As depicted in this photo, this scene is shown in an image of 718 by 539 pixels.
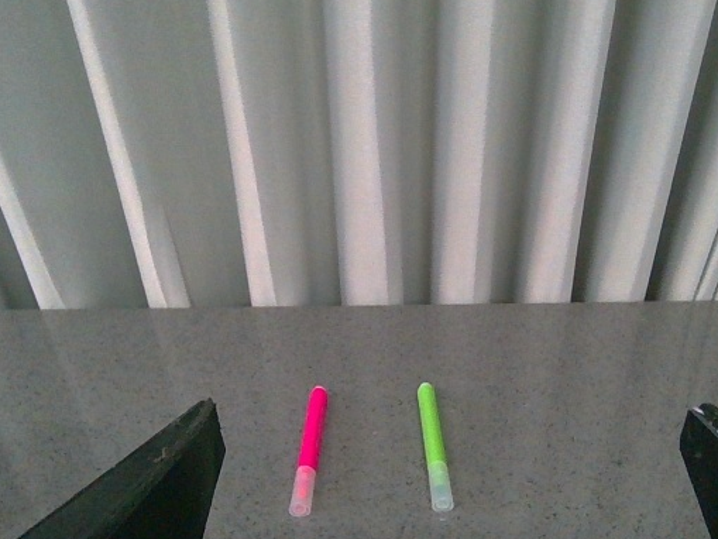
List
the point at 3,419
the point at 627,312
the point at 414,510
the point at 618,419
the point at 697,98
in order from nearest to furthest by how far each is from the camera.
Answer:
the point at 414,510
the point at 618,419
the point at 3,419
the point at 697,98
the point at 627,312

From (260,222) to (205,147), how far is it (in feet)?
0.335

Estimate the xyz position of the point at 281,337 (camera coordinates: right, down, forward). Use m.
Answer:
(-0.085, 0.076, 0.626)

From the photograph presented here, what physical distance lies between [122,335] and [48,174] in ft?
0.629

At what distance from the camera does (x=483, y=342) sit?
600 mm

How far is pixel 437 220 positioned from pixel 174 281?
32.0 cm

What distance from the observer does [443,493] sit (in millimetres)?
408

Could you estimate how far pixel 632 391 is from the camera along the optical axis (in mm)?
509

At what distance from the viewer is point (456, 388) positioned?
52.7cm

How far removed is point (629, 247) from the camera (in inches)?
24.69

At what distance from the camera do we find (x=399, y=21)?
21.72 inches

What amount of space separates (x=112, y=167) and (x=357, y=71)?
307mm

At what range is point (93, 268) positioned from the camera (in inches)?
28.05

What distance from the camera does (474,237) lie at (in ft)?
2.073

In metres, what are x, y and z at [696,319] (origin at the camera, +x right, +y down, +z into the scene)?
(0.386, 0.057, 0.614)

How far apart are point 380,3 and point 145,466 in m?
0.521

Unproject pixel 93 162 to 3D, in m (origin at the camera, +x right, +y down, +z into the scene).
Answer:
(-0.299, -0.120, 0.658)

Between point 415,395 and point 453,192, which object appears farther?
point 453,192

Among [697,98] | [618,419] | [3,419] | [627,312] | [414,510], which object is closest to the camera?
[414,510]

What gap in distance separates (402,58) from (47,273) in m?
0.473

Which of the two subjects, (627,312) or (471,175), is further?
(627,312)

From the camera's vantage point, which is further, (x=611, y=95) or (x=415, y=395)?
(x=611, y=95)

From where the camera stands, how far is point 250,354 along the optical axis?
1.965 feet
